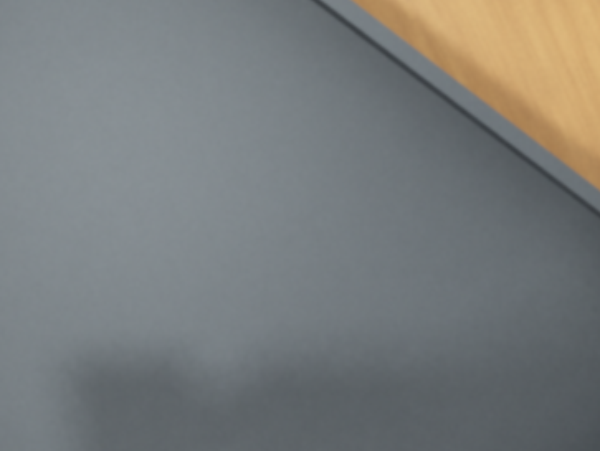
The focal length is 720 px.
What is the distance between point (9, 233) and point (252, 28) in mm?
70

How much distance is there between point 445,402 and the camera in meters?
0.17

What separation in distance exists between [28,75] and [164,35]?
30mm

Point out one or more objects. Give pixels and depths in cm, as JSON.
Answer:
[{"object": "tray", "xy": [192, 324], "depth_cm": 16.9}]

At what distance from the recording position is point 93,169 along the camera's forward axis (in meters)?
0.16

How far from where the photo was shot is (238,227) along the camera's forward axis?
0.535 feet

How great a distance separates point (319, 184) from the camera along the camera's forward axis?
161 mm

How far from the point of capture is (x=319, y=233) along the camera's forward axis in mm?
163

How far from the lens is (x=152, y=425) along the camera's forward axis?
0.17 m

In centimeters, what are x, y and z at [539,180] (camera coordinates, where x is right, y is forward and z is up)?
(5.3, 16.0, 1.0)

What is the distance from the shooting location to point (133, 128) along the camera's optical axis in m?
0.16

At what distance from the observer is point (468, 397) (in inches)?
6.80

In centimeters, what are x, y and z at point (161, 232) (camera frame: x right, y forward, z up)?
(-3.1, 16.3, -0.2)
